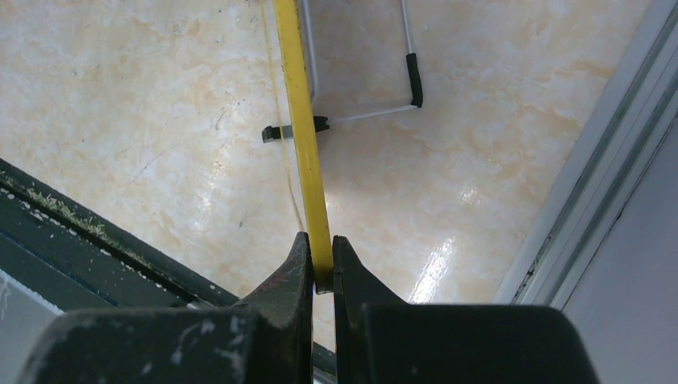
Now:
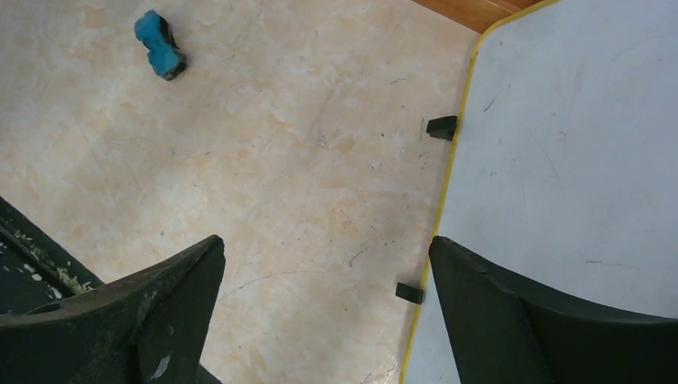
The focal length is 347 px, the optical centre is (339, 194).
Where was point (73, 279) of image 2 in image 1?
[39, 194]
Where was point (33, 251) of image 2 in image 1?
[8, 181]
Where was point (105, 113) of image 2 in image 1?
[20, 54]
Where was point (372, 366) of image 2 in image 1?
[247, 205]
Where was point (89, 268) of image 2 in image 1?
[44, 181]
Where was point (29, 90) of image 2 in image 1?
out of view
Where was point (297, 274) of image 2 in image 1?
[180, 146]
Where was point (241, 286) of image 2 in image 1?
[144, 166]
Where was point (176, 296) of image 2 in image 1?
on the gripper
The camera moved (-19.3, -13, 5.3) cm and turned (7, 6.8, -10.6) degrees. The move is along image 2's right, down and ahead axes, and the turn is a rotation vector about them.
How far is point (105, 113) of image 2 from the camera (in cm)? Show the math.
In image 1: (20, 54)
Lens distortion: small
Without the rotation = (20, 54) rotated by (-7, -6.8, 10.6) degrees = (-13, 25)
Disparity in x = -13 − 105 = -118 px
Pixels from centre = -13 − 339 = -352 px
Depth = (focal length × move right − pixels from centre × move ahead) ÷ disparity = (347 × (-19.3) − (-352) × 5.3) ÷ (-118) = (-6697.1 − (-1865.6)) ÷ (-118) = -4831.5 ÷ (-118) = 40.9 cm
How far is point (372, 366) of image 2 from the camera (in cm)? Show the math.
In image 1: (247, 205)
Lens distortion: small
Without the rotation = (247, 205) rotated by (-7, -6.8, 10.6) degrees = (196, 227)
Disparity in x = 196 − 372 = -176 px
Pixels from centre = 196 − 339 = -143 px
Depth = (focal length × move right − pixels from centre × move ahead) ÷ disparity = (347 × (-19.3) − (-143) × 5.3) ÷ (-176) = (-6697.1 − (-757.9)) ÷ (-176) = -5939.2 ÷ (-176) = 33.7 cm
